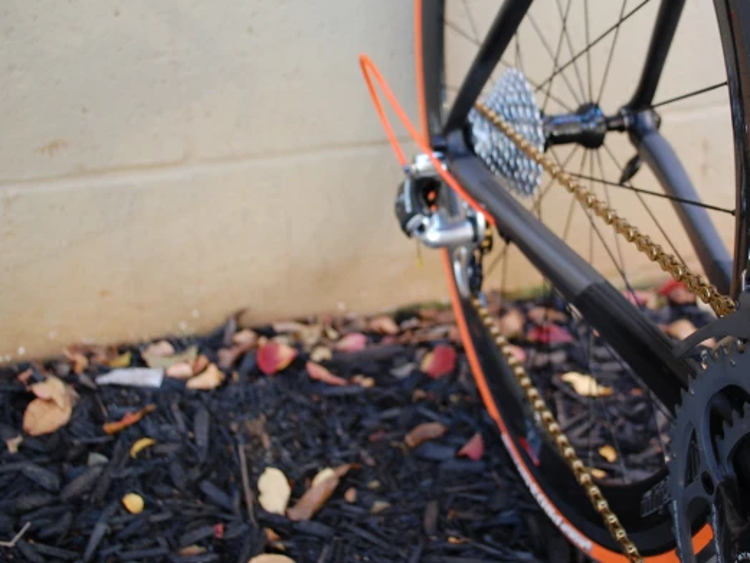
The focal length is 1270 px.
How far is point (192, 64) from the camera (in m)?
1.140
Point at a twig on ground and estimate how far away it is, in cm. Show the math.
Pixel: (246, 484)
Edges: (239, 442), (252, 523)
Apparent span = √((252 − 239)² + (523 − 442)²) = 82 px
Physical span ≈ 6.8 cm
Depth = focal length × physical span ÷ apparent span = 1270 × 6.8 ÷ 82 = 105.3 cm
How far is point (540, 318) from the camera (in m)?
1.288
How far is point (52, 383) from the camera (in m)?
1.149
